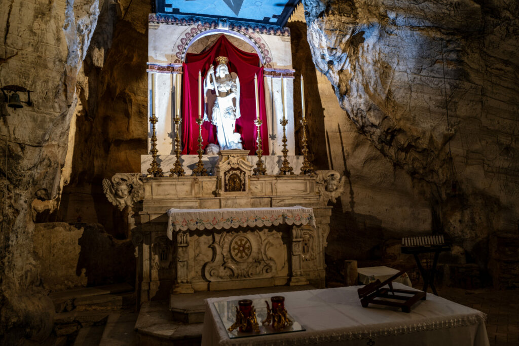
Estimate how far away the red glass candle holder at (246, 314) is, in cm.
269.3
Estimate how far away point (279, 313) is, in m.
2.732
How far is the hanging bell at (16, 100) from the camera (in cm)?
508.2
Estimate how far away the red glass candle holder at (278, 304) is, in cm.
274.8
